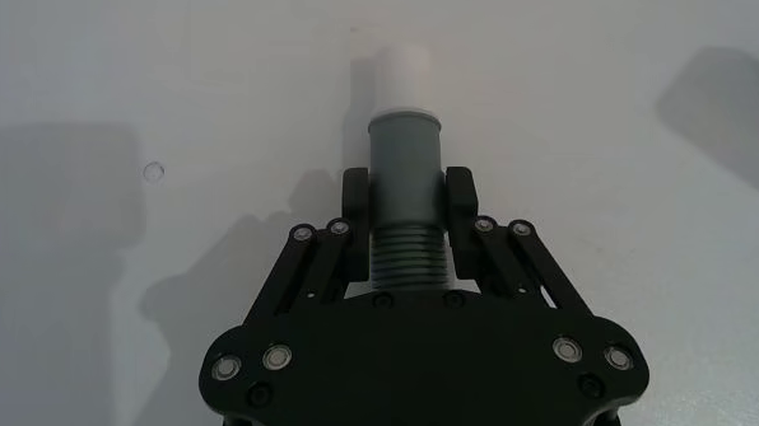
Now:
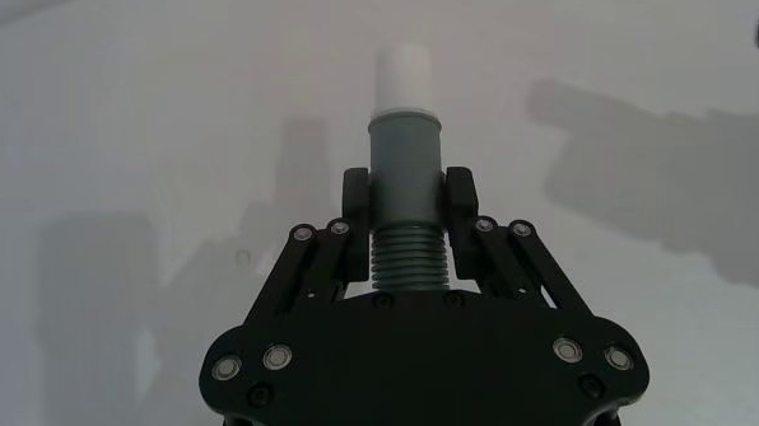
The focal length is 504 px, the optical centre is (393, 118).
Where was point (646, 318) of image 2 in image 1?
[653, 284]
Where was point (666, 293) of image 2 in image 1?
[677, 254]
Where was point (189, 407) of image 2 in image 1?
[69, 396]
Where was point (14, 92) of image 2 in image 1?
out of view
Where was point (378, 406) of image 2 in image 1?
on the gripper
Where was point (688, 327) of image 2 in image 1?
[701, 294]
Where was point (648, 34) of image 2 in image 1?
out of view
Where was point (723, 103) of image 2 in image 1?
[747, 35]
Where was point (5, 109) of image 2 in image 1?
out of view
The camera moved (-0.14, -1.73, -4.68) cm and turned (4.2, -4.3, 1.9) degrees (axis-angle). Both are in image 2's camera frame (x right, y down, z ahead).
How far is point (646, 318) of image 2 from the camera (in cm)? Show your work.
Same point in image 1: (653, 284)
Lens distortion: small
Corrected for the turn = (653, 284) rotated by (-4.2, 4.3, -1.9) degrees = (718, 324)
Disparity in x = 718 - 646 = 72 px
Pixels from centre = 718 - 393 = 325 px
Depth = (focal length * move right - pixels from centre * move ahead) / disparity = (504 * (-0.14) - 325 * (-4.68)) / 72 = (-70.56 - (-1521)) / 72 = 1450.44 / 72 = 20.1 cm
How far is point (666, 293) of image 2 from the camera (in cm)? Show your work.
Same point in image 1: (677, 254)
Lens distortion: small
Corrected for the turn = (677, 254) rotated by (-4.2, 4.3, -1.9) degrees = (742, 291)
Disparity in x = 742 - 666 = 76 px
Pixels from centre = 742 - 393 = 349 px
Depth = (focal length * move right - pixels from centre * move ahead) / disparity = (504 * (-0.14) - 349 * (-4.68)) / 76 = (-70.56 - (-1633.32)) / 76 = 1562.76 / 76 = 20.6 cm
